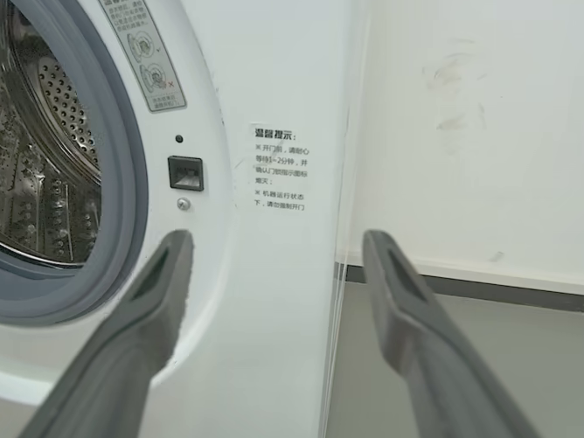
The vector from the surface at (403,349) to the surface at (163,413) has a length of thirty-four centimetres.
As the crow flies, the surface at (297,232) to the surface at (312,69) is nine centimetres.
Going straight from the surface at (104,415) to the surface at (228,23) covers nineteen centimetres.
The picture puts the surface at (297,232) at a depth of twenty-five centimetres.
Of the surface at (104,415) and the surface at (228,23), the camera is farther from the surface at (228,23).
